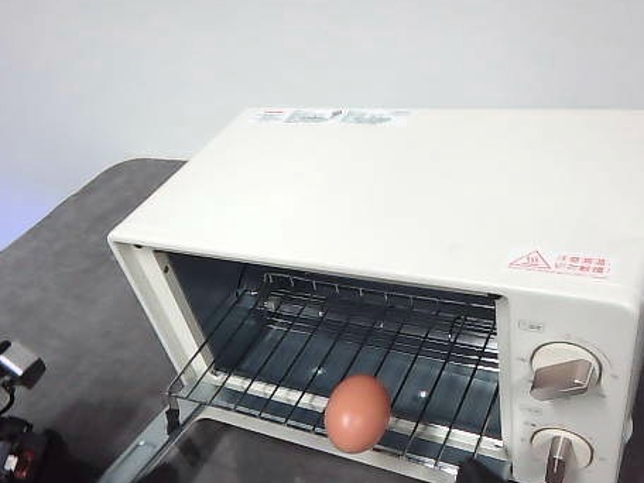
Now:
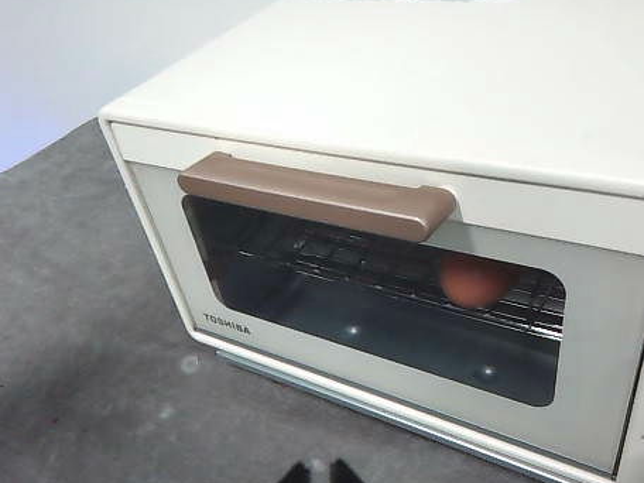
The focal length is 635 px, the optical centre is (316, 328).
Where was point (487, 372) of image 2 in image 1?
[422, 395]
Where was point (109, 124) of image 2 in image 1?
[117, 244]
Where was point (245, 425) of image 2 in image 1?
[239, 457]
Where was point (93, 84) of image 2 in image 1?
[67, 159]
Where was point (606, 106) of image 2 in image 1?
[466, 221]
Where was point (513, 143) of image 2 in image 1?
[405, 254]
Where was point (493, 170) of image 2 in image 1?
[393, 275]
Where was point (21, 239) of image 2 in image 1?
[28, 314]
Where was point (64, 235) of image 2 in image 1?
[65, 307]
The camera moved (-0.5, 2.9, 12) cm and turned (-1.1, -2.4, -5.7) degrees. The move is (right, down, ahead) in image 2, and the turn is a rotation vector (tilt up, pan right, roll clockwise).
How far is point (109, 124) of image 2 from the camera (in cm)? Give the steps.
Match in image 1: (117, 244)
Lens distortion: small
With the camera's turn undone = (117, 244) rotated by (1.1, 2.4, 5.7) degrees = (155, 215)
Parallax in y = 215 - 124 = 91 px
Pixels from centre = 215 - 328 = -113 px
Depth = (focal length · move down - pixels from centre · move ahead) / parallax = (635 · 2.9 - (-113) · 12) / 91 = (1841.5 - (-1356)) / 91 = 3197.5 / 91 = 35.1 cm
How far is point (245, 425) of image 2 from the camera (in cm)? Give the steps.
Match in image 1: (239, 457)
Lens distortion: small
With the camera's turn undone = (239, 457) rotated by (1.1, 2.4, 5.7) degrees = (254, 437)
Parallax in y = 437 - 425 = 12 px
Pixels from centre = 437 - 328 = 109 px
Depth = (focal length · move down - pixels from centre · move ahead) / parallax = (635 · 2.9 - 109 · 12) / 12 = (1841.5 - 1308) / 12 = 533.5 / 12 = 44.5 cm
